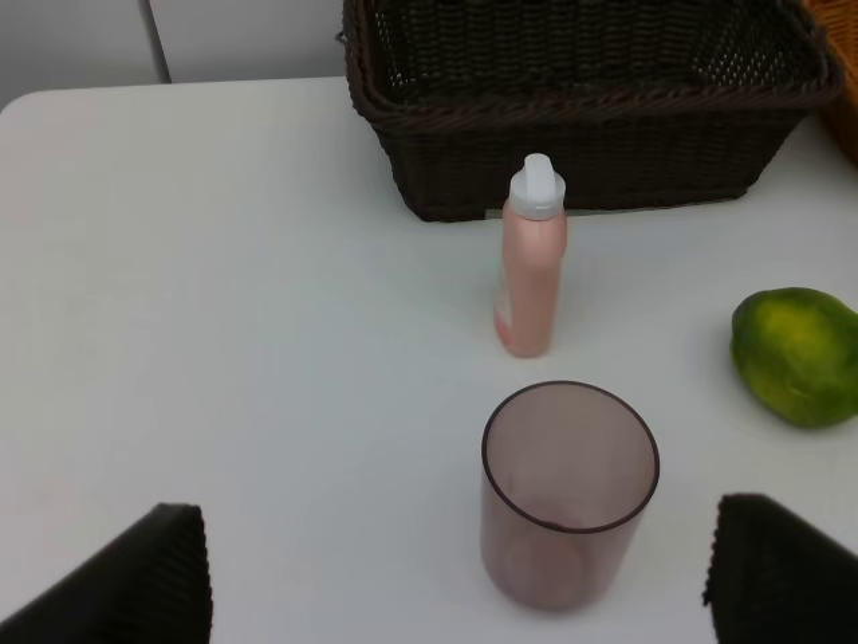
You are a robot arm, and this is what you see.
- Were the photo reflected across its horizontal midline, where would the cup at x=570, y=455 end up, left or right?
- Right
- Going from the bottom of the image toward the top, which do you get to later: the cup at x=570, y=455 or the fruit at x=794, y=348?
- The fruit
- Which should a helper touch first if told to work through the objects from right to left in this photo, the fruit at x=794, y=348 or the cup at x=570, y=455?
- The fruit
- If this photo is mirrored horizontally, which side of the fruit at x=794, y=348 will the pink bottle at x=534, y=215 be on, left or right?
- Right
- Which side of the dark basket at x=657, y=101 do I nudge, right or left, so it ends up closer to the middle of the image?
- Right
